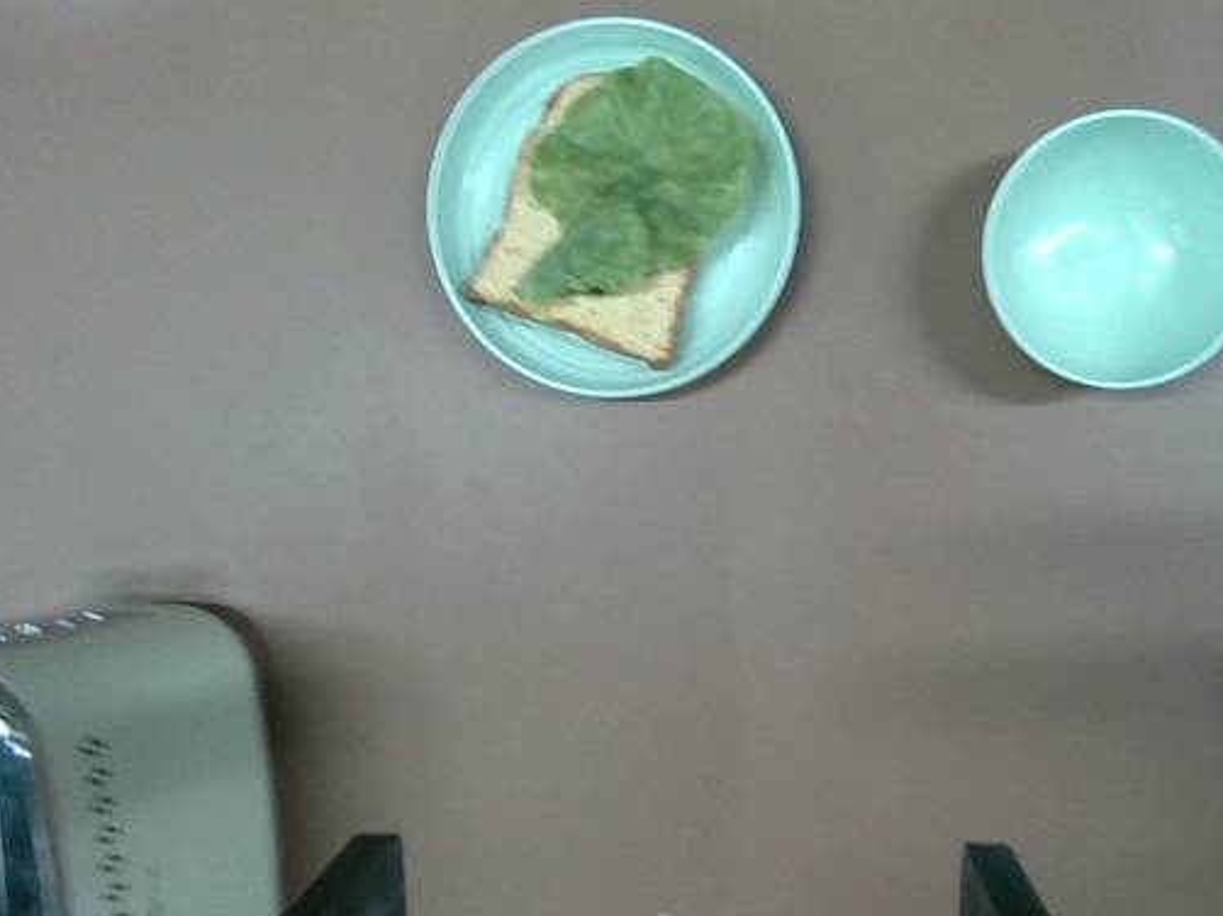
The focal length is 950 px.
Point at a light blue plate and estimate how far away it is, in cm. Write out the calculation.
Position in the image: (744, 271)
Edges: (613, 18), (613, 395)
Size in pixels = 395 - 18 = 377 px
Physical size: about 20.2 cm
Distance from the camera = focal length * physical size / size in pixels = 950 * 20.2 / 377 = 50.9 cm
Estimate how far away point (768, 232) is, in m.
0.51
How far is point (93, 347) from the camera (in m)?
0.55
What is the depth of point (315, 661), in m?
0.55
